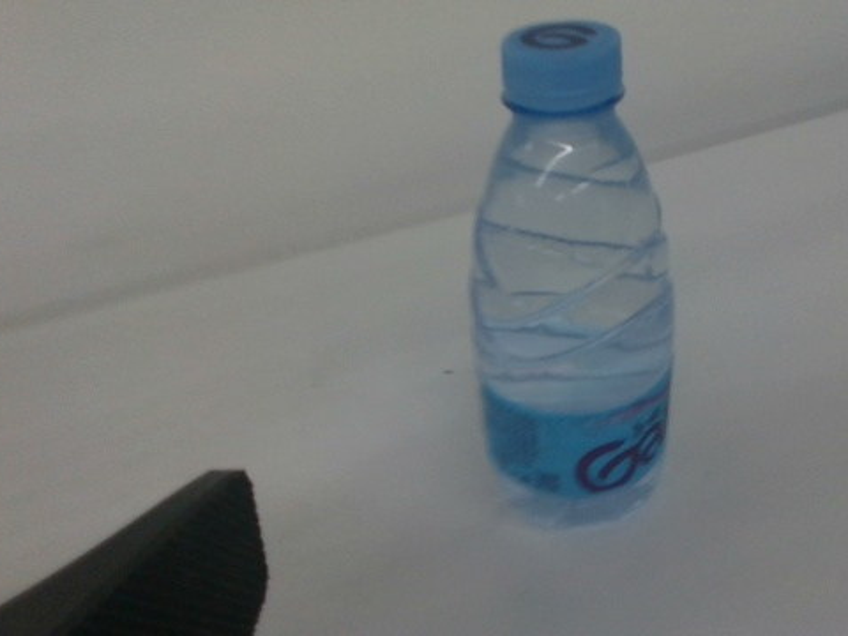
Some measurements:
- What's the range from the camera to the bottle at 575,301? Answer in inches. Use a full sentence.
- Relative to the camera, the bottle at 575,301 sits at a depth of 8.6 in.
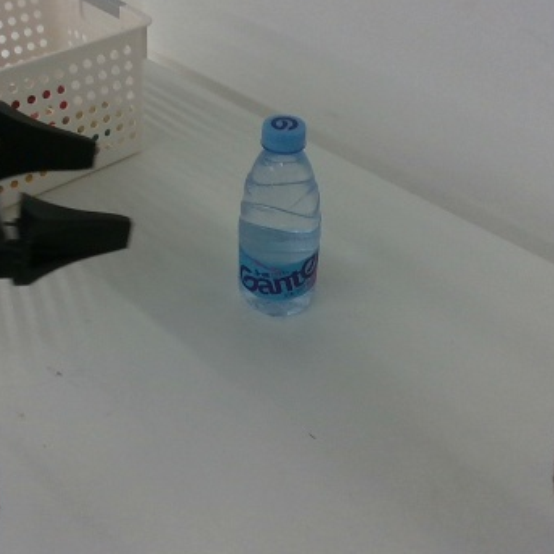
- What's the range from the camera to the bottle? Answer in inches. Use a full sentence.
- Relative to the camera, the bottle sits at a depth of 21.3 in.
